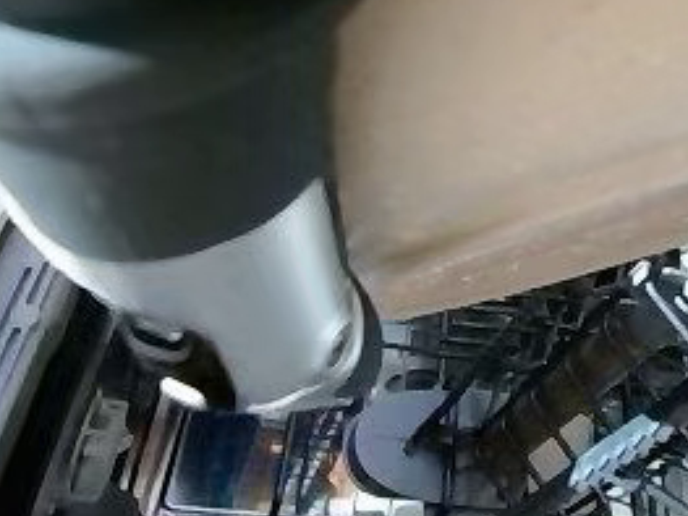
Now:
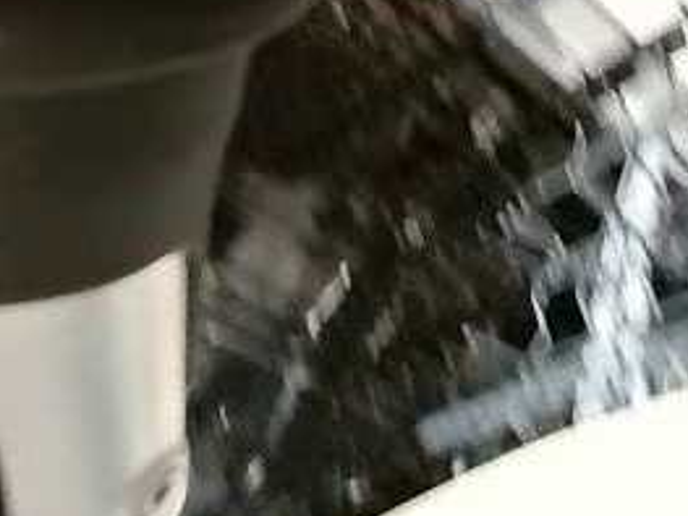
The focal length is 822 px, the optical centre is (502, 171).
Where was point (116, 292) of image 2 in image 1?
on the gripper
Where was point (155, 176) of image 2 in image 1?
on the gripper
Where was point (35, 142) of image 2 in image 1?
on the gripper
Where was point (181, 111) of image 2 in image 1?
on the gripper
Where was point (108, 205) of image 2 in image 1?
on the gripper
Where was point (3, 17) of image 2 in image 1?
on the gripper
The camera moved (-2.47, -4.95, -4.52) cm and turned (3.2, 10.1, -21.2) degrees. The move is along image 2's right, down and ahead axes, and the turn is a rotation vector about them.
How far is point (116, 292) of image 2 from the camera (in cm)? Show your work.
Same point in image 1: it moves with the camera, so can't triangulate
Depth by eye ≈ 7.7 cm
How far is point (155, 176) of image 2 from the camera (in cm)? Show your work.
Same point in image 1: it moves with the camera, so can't triangulate
Depth by eye ≈ 6.8 cm
